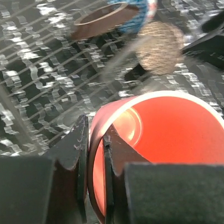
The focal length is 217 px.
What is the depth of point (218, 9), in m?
0.653
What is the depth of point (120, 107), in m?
0.113
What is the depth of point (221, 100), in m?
0.585
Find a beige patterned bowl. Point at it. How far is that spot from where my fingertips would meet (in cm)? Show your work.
Where the fingertips would meet: at (97, 121), depth: about 14.9 cm
Beige patterned bowl: at (160, 46), depth: about 48.5 cm
Forward = object depth - fingertip depth = 48.5 - 14.9 = 33.6 cm
Right of the fingertips: about 13.8 cm
Down from the fingertips: about -12.3 cm
Total distance = sqrt(forward^2 + right^2 + down^2) = sqrt(33.6^2 + 13.8^2 + (-12.3)^2) = 38.3 cm
